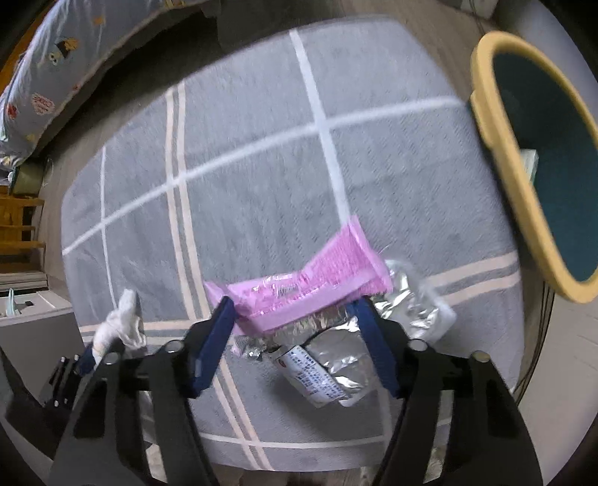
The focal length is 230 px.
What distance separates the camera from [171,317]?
0.170 meters

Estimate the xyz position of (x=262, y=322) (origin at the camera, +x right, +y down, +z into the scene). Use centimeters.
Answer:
(-1.8, 4.2, 12.0)

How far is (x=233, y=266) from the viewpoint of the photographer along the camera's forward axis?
0.157 metres

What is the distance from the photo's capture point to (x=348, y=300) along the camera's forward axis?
113 mm

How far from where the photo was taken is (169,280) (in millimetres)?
170

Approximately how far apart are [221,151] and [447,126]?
0.167 meters

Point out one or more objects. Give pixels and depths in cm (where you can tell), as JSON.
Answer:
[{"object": "wooden chair", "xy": [18, 221]}, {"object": "yellow-rimmed bin", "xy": [501, 157]}, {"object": "pink wrapper", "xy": [310, 283], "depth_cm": 12.4}, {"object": "silver foil packet", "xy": [336, 354], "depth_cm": 12.9}]

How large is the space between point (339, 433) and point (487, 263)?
0.557 ft

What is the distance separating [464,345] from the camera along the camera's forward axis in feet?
0.385

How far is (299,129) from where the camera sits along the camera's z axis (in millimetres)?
145

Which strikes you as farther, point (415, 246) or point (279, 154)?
point (279, 154)

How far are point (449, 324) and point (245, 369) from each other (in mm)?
150

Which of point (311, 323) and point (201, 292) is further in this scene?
point (201, 292)

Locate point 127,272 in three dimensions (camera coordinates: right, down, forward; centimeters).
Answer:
(-16.7, 2.8, 18.2)

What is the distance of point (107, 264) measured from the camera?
190 millimetres

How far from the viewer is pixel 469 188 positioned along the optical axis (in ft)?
0.383

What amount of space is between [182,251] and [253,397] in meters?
0.131
